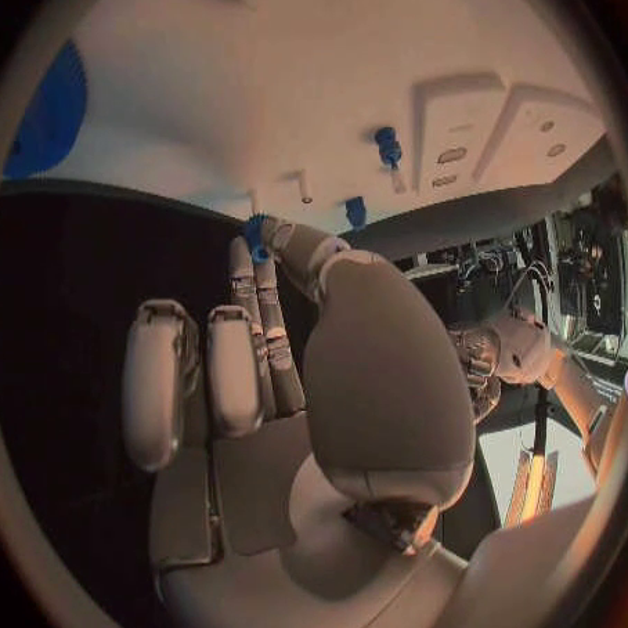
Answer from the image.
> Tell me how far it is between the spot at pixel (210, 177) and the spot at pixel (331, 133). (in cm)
About 7.9 centimetres apart.
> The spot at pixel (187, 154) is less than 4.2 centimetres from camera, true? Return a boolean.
False
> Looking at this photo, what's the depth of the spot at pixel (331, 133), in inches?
Looks like 3.5 inches.
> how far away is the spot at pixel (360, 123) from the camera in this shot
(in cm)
Roughly 8.2 centimetres.
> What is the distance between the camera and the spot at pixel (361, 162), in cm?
The spot at pixel (361, 162) sits about 11.6 centimetres away.
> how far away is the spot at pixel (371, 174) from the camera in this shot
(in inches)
It's roughly 5.2 inches from the lens.
